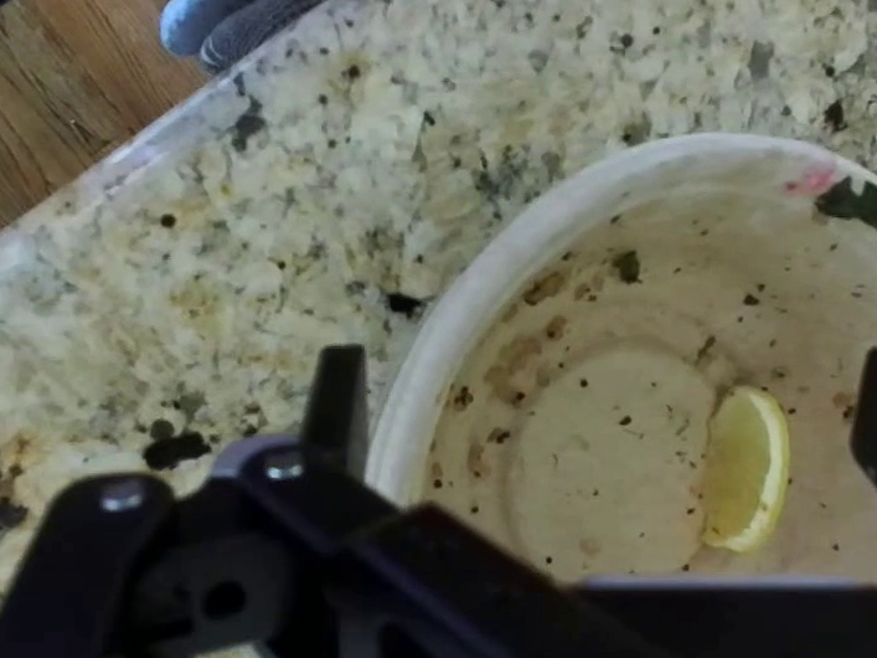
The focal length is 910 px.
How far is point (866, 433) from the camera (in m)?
0.16
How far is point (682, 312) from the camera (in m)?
0.29
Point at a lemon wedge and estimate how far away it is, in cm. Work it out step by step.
Position in the image: (747, 471)
Edge pixels: (734, 553), (760, 388)
Size in the image = √((760 - 734)² + (553 - 388)²) = 167 px
Real size ≈ 5.4 cm
Distance = focal length · real size / size in the image = 910 · 5.4 / 167 = 29.4 cm
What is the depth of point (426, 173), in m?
0.27
